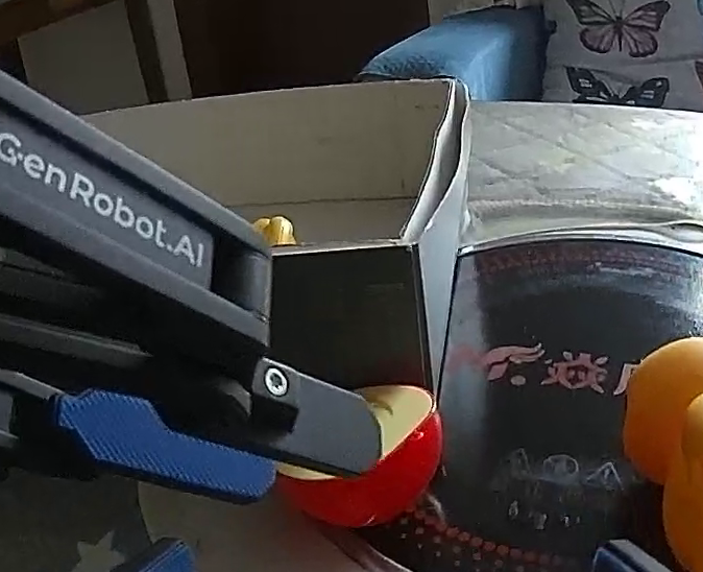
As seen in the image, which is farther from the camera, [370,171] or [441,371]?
[370,171]

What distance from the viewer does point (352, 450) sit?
0.16 meters

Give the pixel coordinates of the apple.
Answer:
[384,477]

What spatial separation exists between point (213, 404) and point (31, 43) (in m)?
2.95

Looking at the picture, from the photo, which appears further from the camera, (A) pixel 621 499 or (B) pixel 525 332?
(B) pixel 525 332

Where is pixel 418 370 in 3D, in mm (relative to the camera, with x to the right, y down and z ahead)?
(22, 28, 255)

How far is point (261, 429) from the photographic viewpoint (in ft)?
0.46

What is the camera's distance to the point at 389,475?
0.699ft

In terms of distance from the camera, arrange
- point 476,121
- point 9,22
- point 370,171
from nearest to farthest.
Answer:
1. point 370,171
2. point 476,121
3. point 9,22

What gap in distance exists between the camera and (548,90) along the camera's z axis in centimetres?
153.9

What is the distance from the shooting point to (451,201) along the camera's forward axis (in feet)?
0.93

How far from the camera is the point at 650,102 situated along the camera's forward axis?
1431 mm

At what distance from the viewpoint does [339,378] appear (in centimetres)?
26.2

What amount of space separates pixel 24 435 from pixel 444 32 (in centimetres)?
140.1

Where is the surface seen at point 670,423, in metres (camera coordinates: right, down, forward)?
(0.091, 0.038, 0.207)

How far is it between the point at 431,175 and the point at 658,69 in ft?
4.44

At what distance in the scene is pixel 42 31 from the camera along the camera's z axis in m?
2.60

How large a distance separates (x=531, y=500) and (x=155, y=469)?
0.397ft
